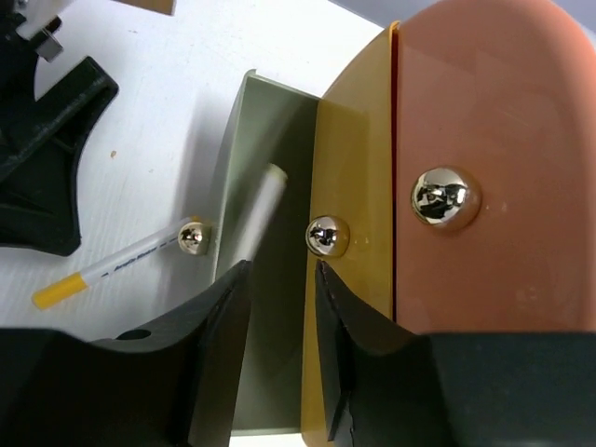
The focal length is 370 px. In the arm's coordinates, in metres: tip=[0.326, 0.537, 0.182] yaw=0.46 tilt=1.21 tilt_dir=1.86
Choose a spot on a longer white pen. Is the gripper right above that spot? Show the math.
Longer white pen: pixel (81, 279)
Spot straight below the gripper: (206, 300)
Offset right in the image ≈ -0.088 m
Offset up in the image ≈ 0.009 m
Image right, in the arm's axes = (cos(yaw), sin(yaw)) = (cos(0.46), sin(0.46)) = (0.896, 0.444)
Image up, in the arm's axes = (-sin(yaw), cos(yaw)) = (-0.444, 0.896)
Move = offset right × image right + offset up × image up = -0.088 × (0.896, 0.444) + 0.009 × (-0.444, 0.896) = (-0.083, -0.031) m
New position = tip + move = (0.326, 0.537) + (-0.083, -0.031) = (0.243, 0.506) m
Distance to move = √((-0.083)² + (-0.031)²) = 0.089 m
Lined up (within 0.02 m)? 0.089 ≥ 0.02, so no
